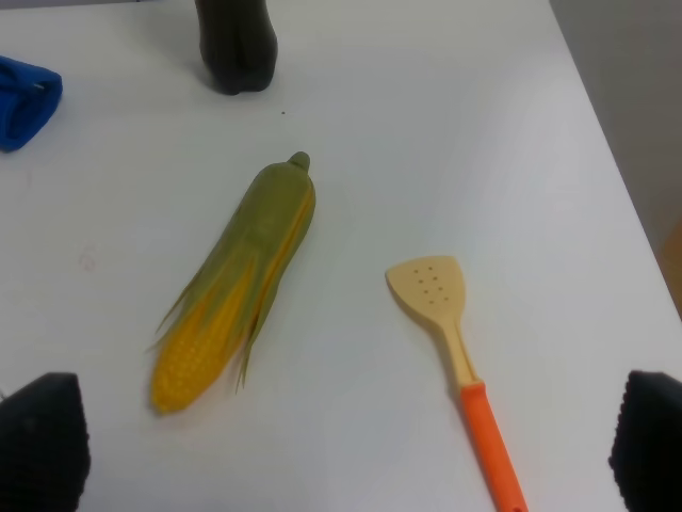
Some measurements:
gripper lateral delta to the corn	6.6 centimetres to the left
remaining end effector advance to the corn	24.9 centimetres
